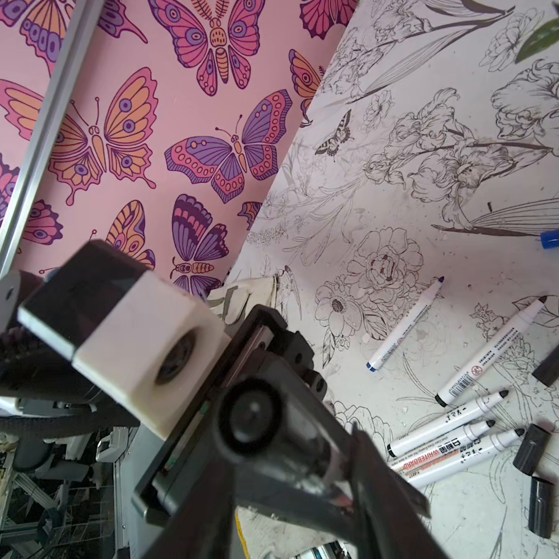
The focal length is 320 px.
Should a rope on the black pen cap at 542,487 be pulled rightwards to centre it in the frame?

no

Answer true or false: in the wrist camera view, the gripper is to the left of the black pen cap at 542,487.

true

